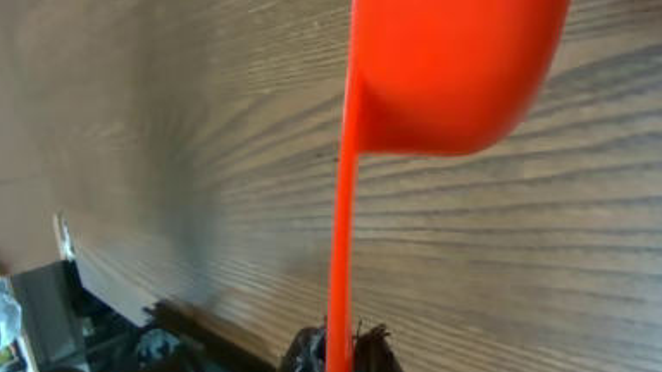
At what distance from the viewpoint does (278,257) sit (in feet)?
1.246

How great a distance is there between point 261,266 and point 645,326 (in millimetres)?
266

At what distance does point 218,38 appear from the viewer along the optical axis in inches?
14.36

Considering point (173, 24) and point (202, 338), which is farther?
point (202, 338)

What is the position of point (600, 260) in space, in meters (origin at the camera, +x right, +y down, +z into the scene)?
(0.095, 0.026, 0.195)

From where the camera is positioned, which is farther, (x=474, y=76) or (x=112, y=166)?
(x=112, y=166)

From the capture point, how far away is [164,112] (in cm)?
46.9

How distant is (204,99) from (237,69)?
5.7 centimetres

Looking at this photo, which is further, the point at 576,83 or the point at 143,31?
the point at 143,31

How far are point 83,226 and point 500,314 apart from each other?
2.349 feet

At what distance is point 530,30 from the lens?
0.293 ft

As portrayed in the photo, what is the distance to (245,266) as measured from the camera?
1.384ft

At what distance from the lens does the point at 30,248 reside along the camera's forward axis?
0.933 m

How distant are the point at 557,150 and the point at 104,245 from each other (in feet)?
2.220

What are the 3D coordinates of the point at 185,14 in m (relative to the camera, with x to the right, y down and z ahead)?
(-0.103, -0.121, 0.393)

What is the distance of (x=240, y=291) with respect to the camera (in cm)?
44.3

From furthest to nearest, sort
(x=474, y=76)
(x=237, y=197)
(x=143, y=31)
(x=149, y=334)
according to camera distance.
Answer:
(x=149, y=334) > (x=143, y=31) > (x=237, y=197) > (x=474, y=76)

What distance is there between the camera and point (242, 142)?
1.234ft

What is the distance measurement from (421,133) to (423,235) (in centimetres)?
17.3

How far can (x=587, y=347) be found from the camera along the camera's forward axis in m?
0.209

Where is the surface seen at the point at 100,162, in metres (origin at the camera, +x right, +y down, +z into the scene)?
(-0.267, -0.028, 0.660)

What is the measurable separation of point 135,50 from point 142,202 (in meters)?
0.163

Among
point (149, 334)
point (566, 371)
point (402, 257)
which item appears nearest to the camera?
point (566, 371)
